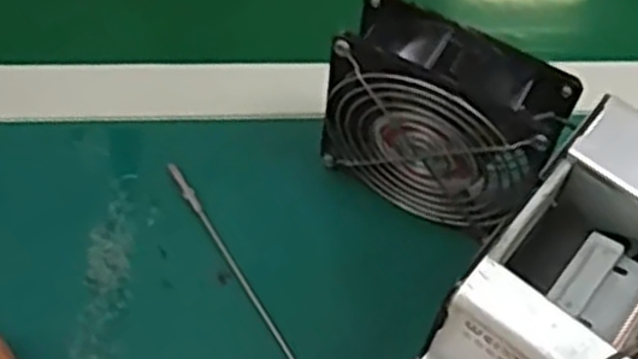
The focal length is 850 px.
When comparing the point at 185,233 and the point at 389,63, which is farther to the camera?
the point at 185,233

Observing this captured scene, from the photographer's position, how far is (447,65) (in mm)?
402

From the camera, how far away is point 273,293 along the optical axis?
1.561 ft

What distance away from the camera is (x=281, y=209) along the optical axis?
501mm

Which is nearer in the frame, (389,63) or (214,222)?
(389,63)

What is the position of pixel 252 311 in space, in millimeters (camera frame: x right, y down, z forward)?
(-37, 72, 469)

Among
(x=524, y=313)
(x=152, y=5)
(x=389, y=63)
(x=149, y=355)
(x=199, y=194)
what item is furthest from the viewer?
(x=152, y=5)

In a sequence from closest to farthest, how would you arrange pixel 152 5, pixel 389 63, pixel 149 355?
pixel 389 63 < pixel 149 355 < pixel 152 5

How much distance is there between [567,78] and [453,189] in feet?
0.290

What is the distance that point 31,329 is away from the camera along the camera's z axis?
0.454 m

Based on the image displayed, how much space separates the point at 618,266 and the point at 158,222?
0.839ft

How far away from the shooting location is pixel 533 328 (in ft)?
1.019

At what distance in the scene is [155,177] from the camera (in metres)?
0.501

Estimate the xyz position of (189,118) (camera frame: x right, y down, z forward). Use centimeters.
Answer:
(-7.8, -3.7, 52.4)

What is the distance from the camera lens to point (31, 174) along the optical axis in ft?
1.633

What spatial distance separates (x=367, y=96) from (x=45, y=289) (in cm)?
20.1

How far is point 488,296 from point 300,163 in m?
0.220

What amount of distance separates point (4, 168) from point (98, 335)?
120 millimetres

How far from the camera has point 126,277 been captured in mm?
468

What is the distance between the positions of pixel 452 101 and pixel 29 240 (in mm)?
244

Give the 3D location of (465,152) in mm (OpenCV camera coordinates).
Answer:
(74, -14, 432)

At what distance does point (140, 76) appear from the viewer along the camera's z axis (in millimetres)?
531

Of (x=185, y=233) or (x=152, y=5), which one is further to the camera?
(x=152, y=5)
